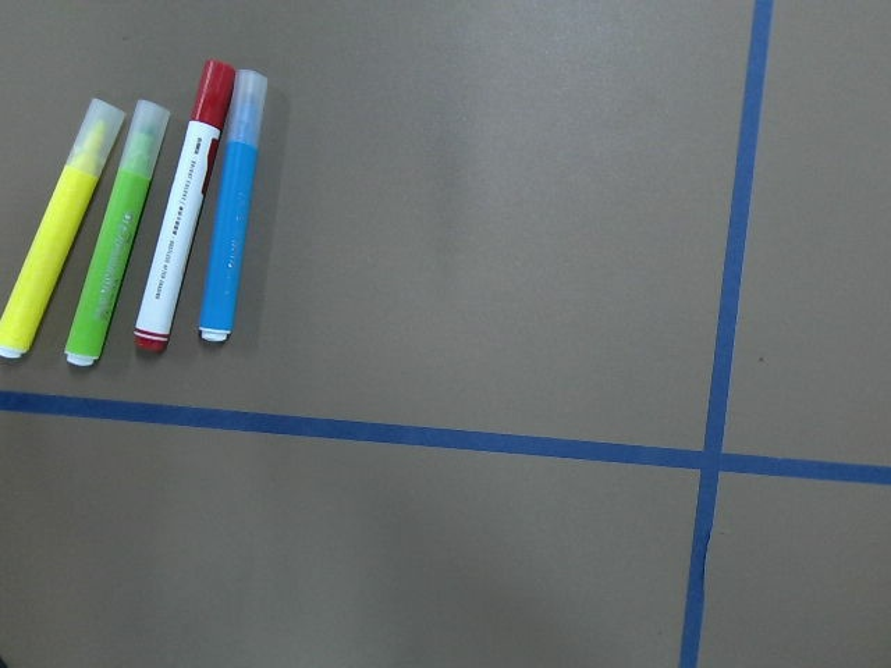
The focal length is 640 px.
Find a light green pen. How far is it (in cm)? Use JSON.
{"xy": [119, 228], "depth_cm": 31.6}
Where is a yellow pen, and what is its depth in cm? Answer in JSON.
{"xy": [45, 260], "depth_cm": 31.2}
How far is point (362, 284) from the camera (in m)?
0.333
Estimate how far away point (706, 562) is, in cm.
34.7
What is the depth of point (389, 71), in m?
0.331
